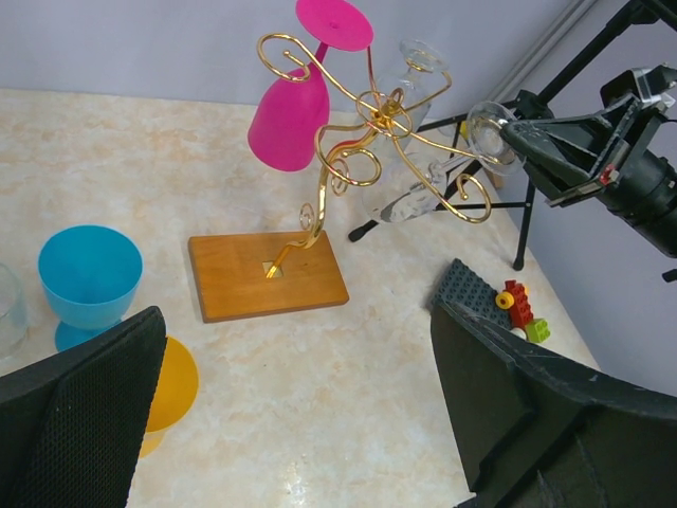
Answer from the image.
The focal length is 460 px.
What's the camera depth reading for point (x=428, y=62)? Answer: It's 47.2 cm away.
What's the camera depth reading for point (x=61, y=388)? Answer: It's 7.9 cm away.
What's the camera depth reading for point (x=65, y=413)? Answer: It's 8.0 cm away.
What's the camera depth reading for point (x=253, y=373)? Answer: It's 56.8 cm away.
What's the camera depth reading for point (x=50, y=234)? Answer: It's 54.0 cm away.
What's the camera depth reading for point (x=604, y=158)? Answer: It's 40.6 cm away.
